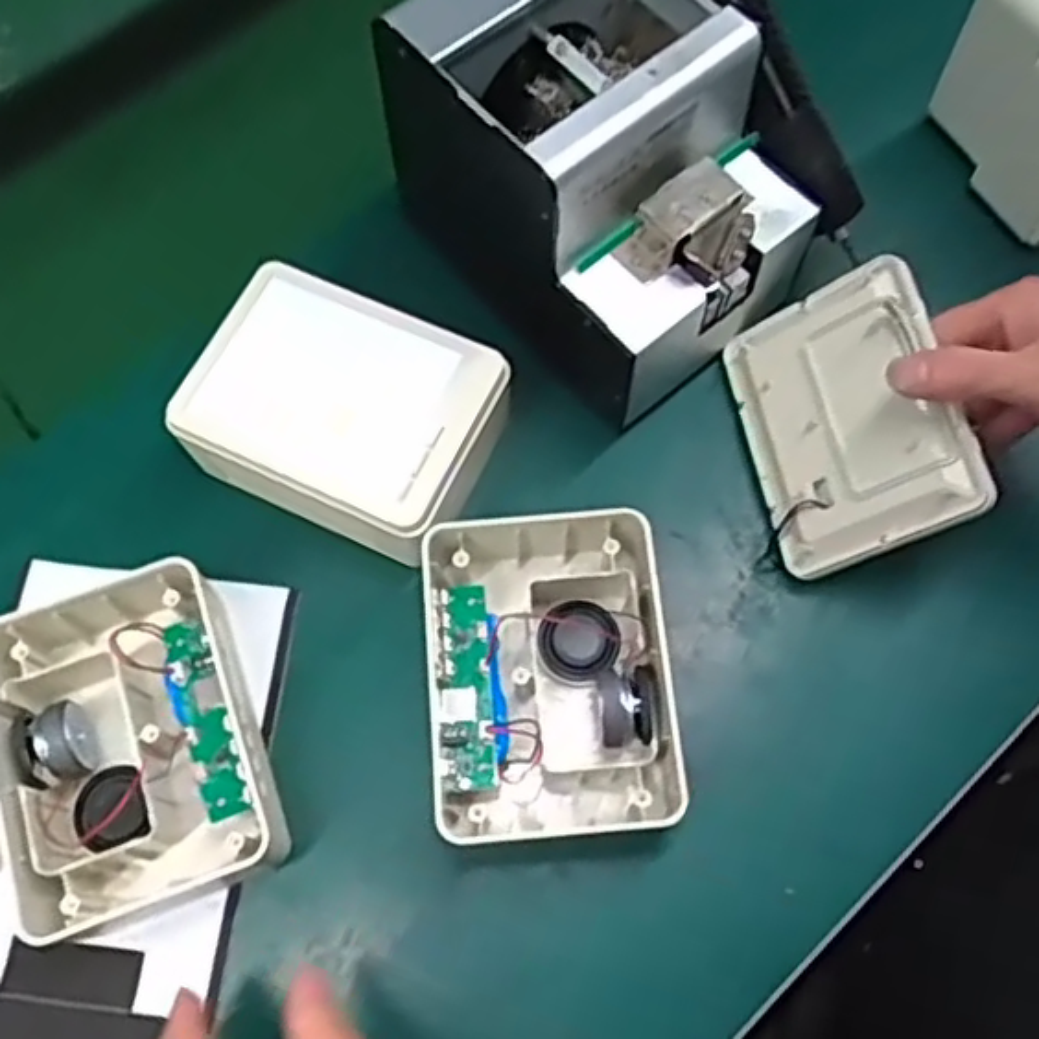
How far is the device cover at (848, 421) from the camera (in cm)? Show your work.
Endpoints: (799, 300), (896, 549)
Actual size ≈ 12.7 cm
Size in the image = √((896 − 799)² + (549 − 300)²) = 267 px
Focal length ≈ 1030 px
Depth = focal length × actual size / size in the image = 1030 × 12.7 / 267 = 49.0 cm
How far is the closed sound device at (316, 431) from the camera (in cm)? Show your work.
Endpoints: (206, 345), (482, 471)
Actual size ≈ 15.1 cm
Size in the image = √((482 − 206)² + (471 − 345)²) = 303 px
Depth = focal length × actual size / size in the image = 1030 × 15.1 / 303 = 51.3 cm
